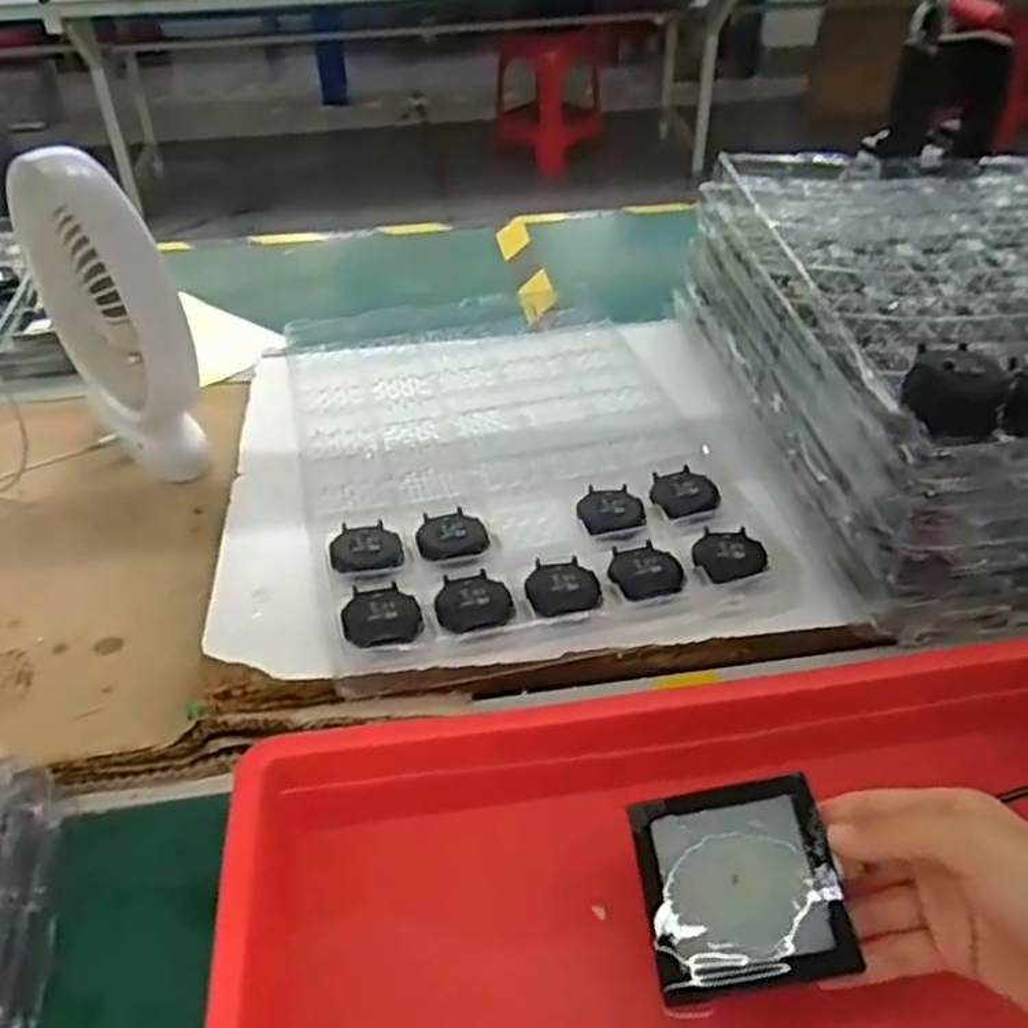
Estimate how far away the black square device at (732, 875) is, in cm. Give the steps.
Edges: (726, 785), (763, 988)
Physical size ≈ 8.6 cm
Apparent size = √((763 − 726)² + (988 − 785)²) = 206 px
Focal length ≈ 880 px
Depth = focal length × physical size / apparent size = 880 × 8.6 / 206 = 36.7 cm
